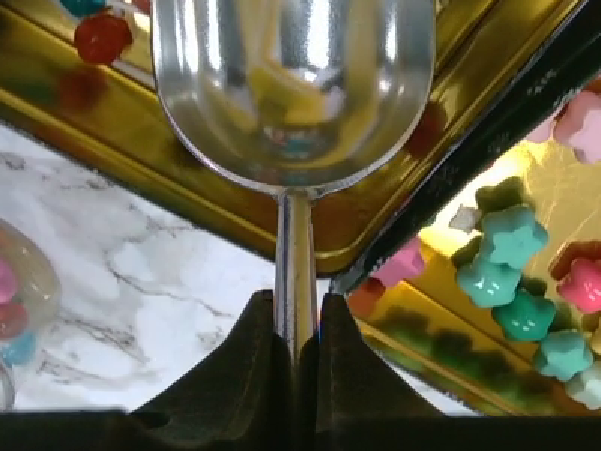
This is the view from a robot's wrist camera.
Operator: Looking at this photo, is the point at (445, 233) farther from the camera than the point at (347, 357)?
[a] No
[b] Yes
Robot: b
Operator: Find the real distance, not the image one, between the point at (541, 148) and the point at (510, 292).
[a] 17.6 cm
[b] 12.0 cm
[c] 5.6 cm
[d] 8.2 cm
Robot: c
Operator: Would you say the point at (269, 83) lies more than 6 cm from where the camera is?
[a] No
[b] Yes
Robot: b
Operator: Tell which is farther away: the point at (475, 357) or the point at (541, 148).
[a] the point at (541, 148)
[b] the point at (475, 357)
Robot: b
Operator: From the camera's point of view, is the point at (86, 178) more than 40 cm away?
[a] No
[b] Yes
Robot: a
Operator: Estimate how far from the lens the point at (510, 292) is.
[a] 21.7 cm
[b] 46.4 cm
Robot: a
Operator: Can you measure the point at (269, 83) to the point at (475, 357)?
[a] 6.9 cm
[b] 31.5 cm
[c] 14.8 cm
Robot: c
